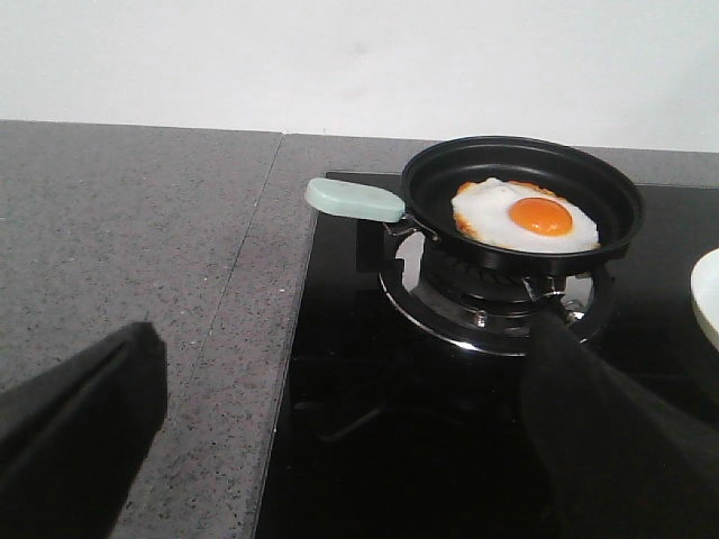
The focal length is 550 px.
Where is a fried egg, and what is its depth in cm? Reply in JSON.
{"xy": [515, 216], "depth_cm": 38.4}
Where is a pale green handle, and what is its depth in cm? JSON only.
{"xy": [335, 197], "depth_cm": 31.5}
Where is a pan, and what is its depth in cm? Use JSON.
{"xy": [563, 168], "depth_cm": 44.4}
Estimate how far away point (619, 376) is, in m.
0.084
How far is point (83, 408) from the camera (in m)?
0.075
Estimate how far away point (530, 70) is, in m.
0.615
